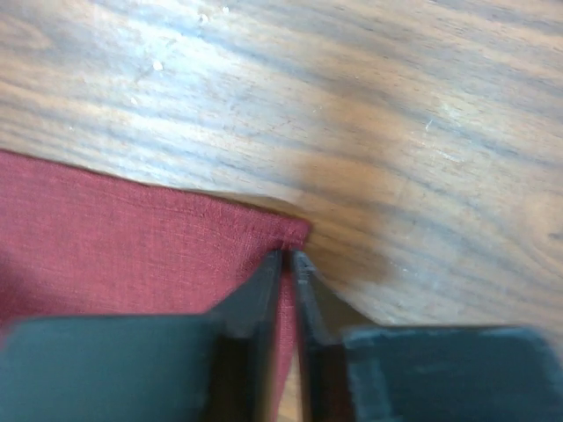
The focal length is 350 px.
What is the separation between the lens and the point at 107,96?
145mm

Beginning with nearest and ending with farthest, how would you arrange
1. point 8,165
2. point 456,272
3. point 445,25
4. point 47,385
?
point 47,385 < point 445,25 < point 456,272 < point 8,165

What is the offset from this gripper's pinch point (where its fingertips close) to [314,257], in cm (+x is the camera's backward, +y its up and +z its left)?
(-0.1, 0.0, -1.3)

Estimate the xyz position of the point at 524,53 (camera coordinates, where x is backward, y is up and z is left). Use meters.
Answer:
(-0.114, 0.054, -0.078)

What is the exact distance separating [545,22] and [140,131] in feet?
0.501

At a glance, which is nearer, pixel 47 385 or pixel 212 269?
pixel 47 385

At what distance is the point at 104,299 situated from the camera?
172 millimetres

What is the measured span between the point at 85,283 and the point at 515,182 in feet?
0.641

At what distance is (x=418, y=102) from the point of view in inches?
4.88

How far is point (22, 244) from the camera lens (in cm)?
17.0

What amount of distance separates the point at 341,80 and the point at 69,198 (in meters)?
0.134

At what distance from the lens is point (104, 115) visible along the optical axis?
14.8cm

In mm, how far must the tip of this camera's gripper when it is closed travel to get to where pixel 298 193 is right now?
28

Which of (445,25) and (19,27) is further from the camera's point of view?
(19,27)

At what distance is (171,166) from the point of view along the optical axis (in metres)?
0.150

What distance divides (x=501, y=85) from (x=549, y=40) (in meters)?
0.018

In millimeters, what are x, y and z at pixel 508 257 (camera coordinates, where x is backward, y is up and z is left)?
(-136, -16, -87)

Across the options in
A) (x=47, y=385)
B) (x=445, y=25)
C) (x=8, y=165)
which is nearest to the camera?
(x=47, y=385)

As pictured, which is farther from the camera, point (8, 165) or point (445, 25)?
point (8, 165)

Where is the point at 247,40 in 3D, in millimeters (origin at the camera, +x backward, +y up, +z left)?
(-128, 65, 15)

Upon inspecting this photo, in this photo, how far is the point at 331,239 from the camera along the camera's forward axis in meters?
0.147

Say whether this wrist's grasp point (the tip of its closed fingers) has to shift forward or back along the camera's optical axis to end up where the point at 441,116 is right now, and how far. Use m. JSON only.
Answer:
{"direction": "back", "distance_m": 0.025}

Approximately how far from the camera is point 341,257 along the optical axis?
5.85 inches

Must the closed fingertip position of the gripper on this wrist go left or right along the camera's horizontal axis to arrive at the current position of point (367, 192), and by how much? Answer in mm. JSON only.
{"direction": "right", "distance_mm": 33}

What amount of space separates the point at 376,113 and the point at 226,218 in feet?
0.244

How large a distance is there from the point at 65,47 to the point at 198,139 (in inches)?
2.63

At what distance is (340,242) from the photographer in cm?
14.6
